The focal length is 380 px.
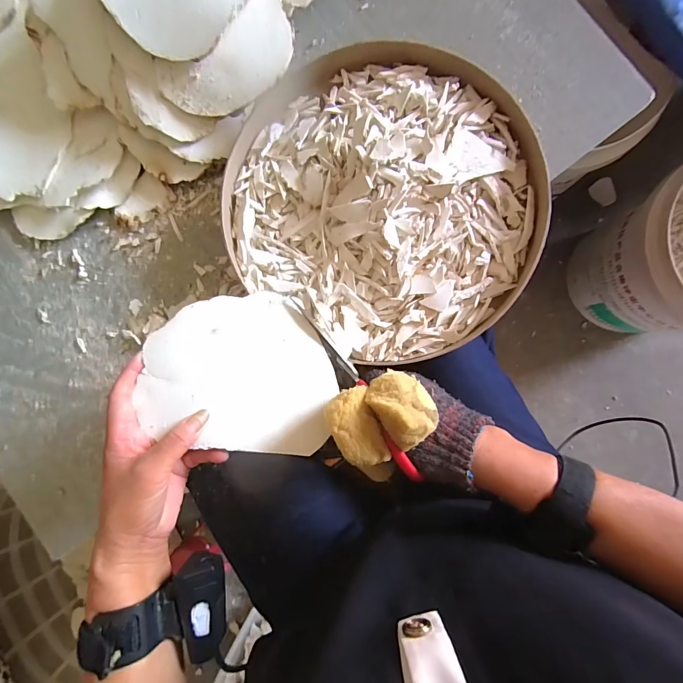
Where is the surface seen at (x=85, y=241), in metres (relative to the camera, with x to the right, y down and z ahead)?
(-0.298, -0.116, 0.436)

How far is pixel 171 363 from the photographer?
12.63 inches

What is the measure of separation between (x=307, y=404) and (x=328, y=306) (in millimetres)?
100

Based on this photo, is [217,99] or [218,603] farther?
[217,99]

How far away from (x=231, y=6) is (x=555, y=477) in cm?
47.3

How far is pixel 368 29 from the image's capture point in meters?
0.402

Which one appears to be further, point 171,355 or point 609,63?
point 609,63

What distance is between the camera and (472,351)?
0.414 metres

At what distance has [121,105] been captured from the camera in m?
0.388

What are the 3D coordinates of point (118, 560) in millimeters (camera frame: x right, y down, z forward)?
(-163, 160, 274)

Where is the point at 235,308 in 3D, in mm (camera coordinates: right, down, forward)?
(-93, -29, 329)

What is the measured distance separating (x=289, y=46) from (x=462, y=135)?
0.186 metres

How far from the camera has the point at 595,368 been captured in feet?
2.840

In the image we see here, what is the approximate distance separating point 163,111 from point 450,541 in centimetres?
47.5

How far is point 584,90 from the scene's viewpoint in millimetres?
376

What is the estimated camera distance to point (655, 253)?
0.566 m

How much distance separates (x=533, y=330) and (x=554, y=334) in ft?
0.154

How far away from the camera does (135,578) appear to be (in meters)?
0.280

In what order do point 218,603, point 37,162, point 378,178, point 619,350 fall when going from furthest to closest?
point 619,350, point 37,162, point 378,178, point 218,603

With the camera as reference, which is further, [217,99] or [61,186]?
[61,186]

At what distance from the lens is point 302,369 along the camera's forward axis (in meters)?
0.328

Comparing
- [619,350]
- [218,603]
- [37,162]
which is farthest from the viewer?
[619,350]

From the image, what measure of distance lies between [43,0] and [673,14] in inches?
28.97
